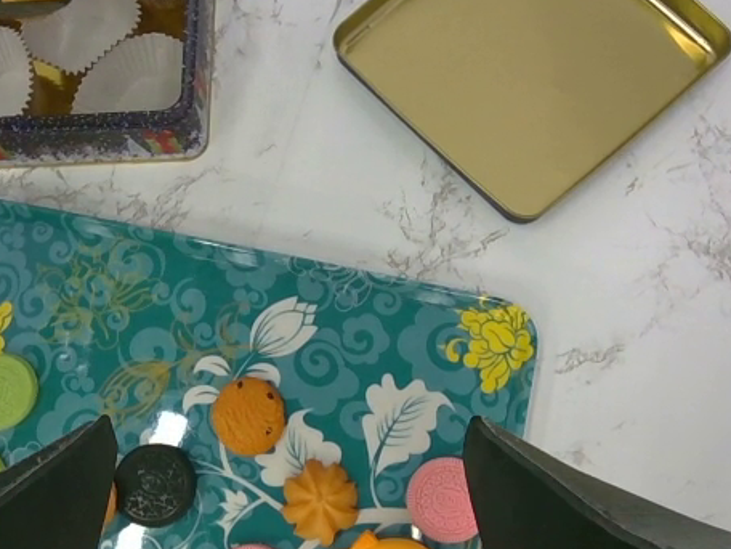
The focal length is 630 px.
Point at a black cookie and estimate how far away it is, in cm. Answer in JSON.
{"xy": [156, 477], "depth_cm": 34.2}
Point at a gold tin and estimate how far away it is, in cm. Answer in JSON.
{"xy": [526, 68], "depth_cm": 38.2}
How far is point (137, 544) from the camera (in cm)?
34.9
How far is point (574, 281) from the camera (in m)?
0.356
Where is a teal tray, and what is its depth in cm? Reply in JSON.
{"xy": [133, 320], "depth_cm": 37.4}
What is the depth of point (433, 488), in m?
0.334
